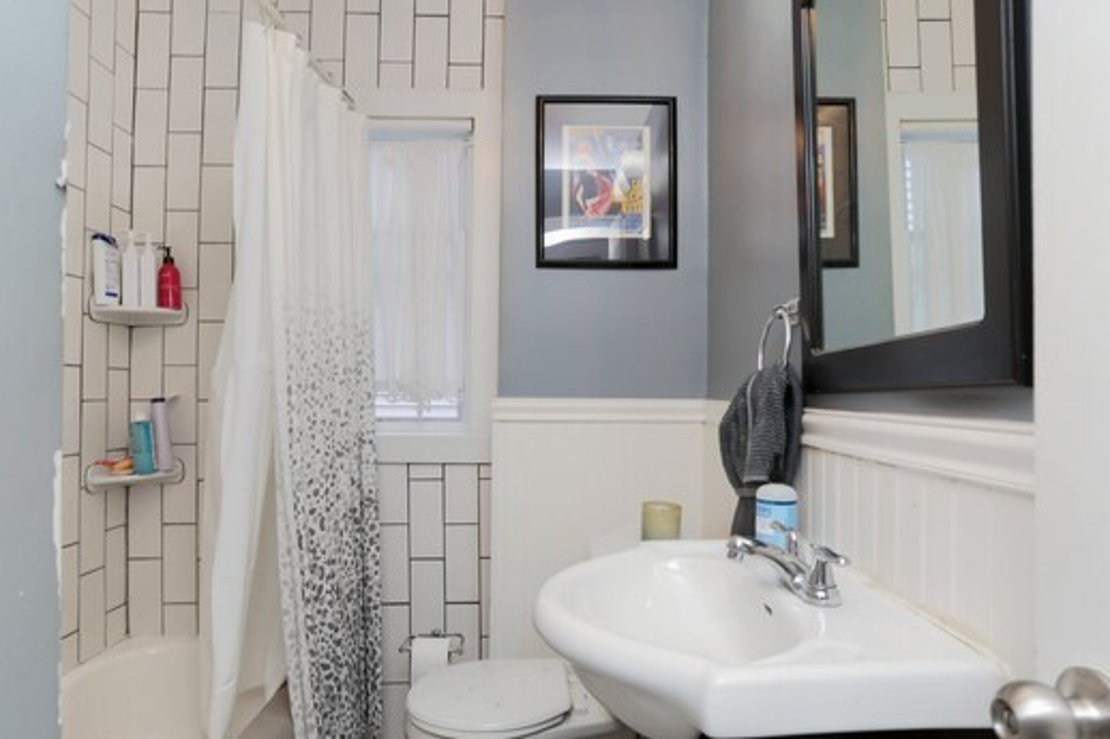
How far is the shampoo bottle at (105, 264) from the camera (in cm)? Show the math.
Edge pixels: (103, 232), (106, 305)
True span ≈ 21.2 cm
Span in the image = sqrt((106 - 103)^2 + (305 - 232)^2) = 73 px
Focal length ≈ 570 px
Distance from the camera = focal length * true span / span in the image = 570 * 21.2 / 73 = 165.5 cm
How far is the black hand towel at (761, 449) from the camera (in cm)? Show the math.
Edge pixels: (760, 369), (752, 537)
True span ≈ 31.3 cm
Span in the image = sqrt((760 - 752)^2 + (537 - 369)^2) = 168 px
Distance from the camera = focal length * true span / span in the image = 570 * 31.3 / 168 = 106.2 cm
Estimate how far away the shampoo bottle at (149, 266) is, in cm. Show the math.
Edge pixels: (148, 233), (148, 308)
True span ≈ 22.8 cm
Span in the image = 308 - 233 = 75 px
Distance from the camera = focal length * true span / span in the image = 570 * 22.8 / 75 = 173.3 cm
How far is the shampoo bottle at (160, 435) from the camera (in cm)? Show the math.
Edge pixels: (160, 397), (164, 472)
True span ≈ 23.7 cm
Span in the image = sqrt((164 - 160)^2 + (472 - 397)^2) = 75 px
Distance from the camera = focal length * true span / span in the image = 570 * 23.7 / 75 = 180.1 cm
